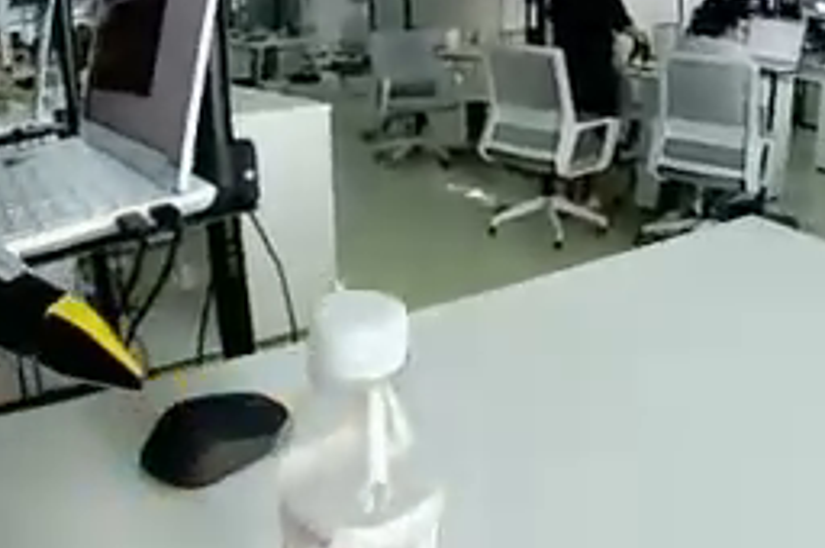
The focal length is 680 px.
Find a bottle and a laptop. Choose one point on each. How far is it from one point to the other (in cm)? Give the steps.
Bottle: pixel (362, 517), depth ≈ 21.2 cm
Laptop: pixel (130, 62), depth ≈ 56.6 cm
Offset in the image plane ≈ 32.7 cm
Depth offset = 56.6 − 21.2 = 35.4 cm
Straight-line distance = √(offset in the image plane² + depth offset²) = √(32.7² + 35.4²) = 48.2 cm
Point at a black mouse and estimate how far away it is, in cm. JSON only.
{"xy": [214, 443], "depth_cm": 40.2}
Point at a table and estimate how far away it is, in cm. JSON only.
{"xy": [797, 401], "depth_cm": 42.7}
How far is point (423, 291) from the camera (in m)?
2.510
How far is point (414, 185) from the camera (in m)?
3.884
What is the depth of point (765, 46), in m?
2.669
